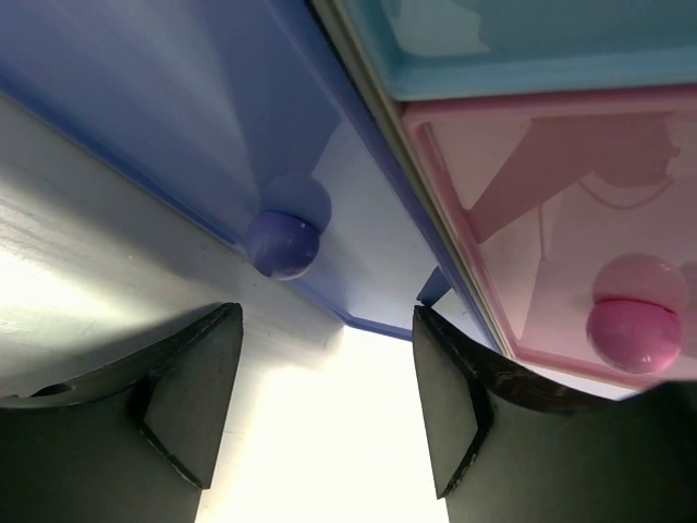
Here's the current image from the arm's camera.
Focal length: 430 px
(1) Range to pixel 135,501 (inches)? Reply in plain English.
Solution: 3.1 inches.
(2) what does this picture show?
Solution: A close-up of a robot gripper in front of shiny blue, pink and teal drawer fronts, two of them with visible round knobs.
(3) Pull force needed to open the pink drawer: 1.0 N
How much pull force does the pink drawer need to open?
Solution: The pink drawer needs 1.0 N to open.
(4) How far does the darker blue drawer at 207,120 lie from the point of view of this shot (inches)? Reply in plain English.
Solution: Roughly 3.1 inches from the viewpoint.
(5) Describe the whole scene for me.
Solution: A two-jawed dark gripper is reaching toward a set of glossy coloured drawer fronts on a pale surface. A blue front with a round knob is on the left, a pink one with a round knob is on the right, and part of a light teal one shows at the top right. Bright light glares off the surface below.
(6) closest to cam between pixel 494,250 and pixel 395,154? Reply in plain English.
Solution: I'd say pixel 395,154.
